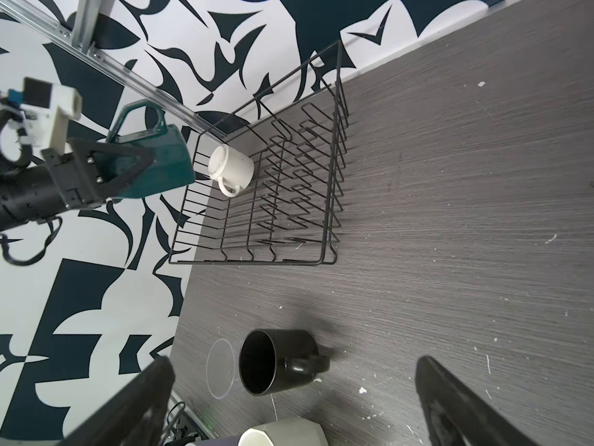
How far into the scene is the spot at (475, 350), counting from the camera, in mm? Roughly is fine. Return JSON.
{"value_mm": 272}
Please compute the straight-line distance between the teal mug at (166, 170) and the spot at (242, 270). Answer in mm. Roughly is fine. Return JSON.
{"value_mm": 309}
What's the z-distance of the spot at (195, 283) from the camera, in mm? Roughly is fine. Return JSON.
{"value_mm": 715}
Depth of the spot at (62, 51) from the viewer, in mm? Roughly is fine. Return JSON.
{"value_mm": 597}
